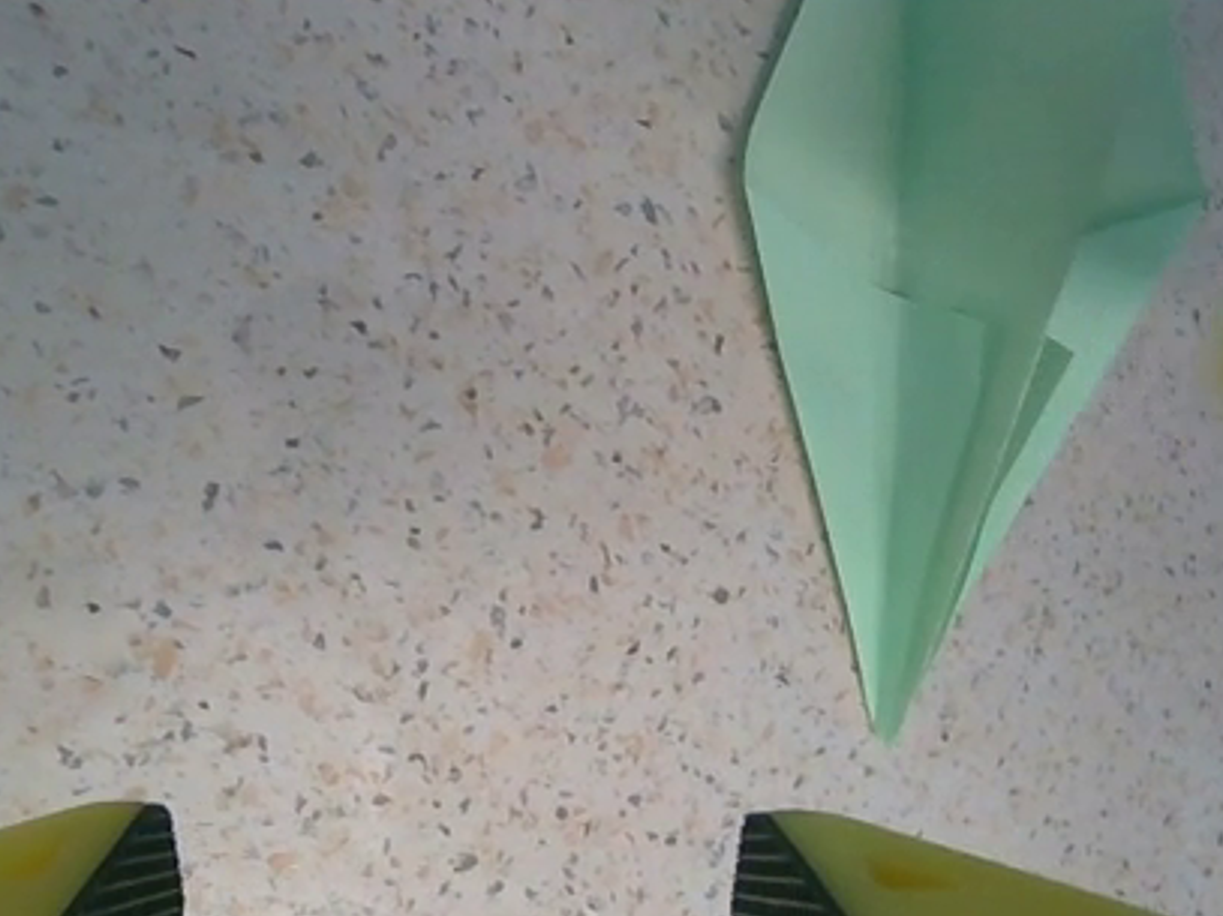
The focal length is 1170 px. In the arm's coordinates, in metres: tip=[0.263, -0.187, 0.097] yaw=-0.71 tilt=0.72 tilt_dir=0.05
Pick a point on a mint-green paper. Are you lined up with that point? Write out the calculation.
Mint-green paper: at (972, 178)
Spot straight below the gripper: (130, 672)
Gap right in the picture ≈ 0.170 m
Gap up in the picture ≈ 0.088 m
Picture right, in the arm's axes = (cos(yaw), sin(yaw)) = (cos(-0.71), sin(-0.71)) = (0.758, -0.652)
Picture up, in the arm's axes = (-sin(yaw), cos(yaw)) = (0.652, 0.758)
Move = gap right × picture right + gap up × picture up = 0.170 × (0.758, -0.652) + 0.088 × (0.652, 0.758) = (0.186, -0.044) m
Goal = tip + move = (0.263, -0.187) + (0.186, -0.044) = (0.449, -0.231) m
Length of the move = √(0.186² + (-0.044)²) = 0.191 m
Lined up (within 0.02 m)? 0.191 ≥ 0.02, so no
